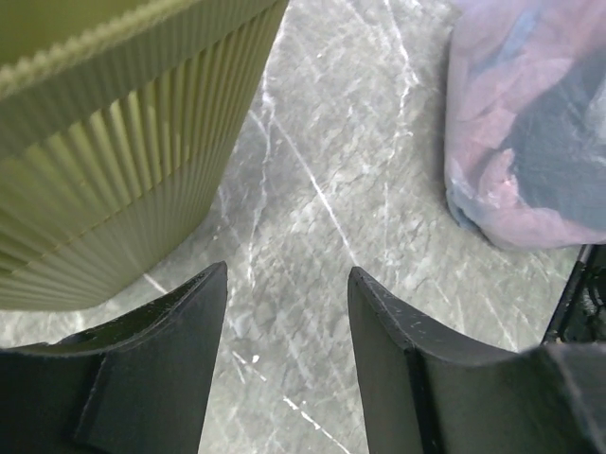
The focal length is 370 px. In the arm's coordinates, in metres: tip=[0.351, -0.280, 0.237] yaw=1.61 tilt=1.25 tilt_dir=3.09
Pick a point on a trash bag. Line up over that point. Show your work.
Trash bag: pixel (525, 169)
Spot straight below the gripper: (234, 326)
Error right in the picture ≈ 0.249 m
Error up in the picture ≈ 0.143 m
Picture right, in the arm's axes = (cos(yaw), sin(yaw)) = (cos(1.61), sin(1.61)) = (-0.039, 0.999)
Picture up, in the arm's axes = (-sin(yaw), cos(yaw)) = (-0.999, -0.039)
Move = error right · picture right + error up · picture up = 0.249 · (-0.039, 0.999) + 0.143 · (-0.999, -0.039) = (-0.153, 0.243) m
Goal = tip + move = (0.351, -0.280) + (-0.153, 0.243) = (0.198, -0.037) m
Length of the move = √((-0.153)² + 0.243²) = 0.287 m
Already lined up (within 0.02 m)? 0.287 ≥ 0.02, so no
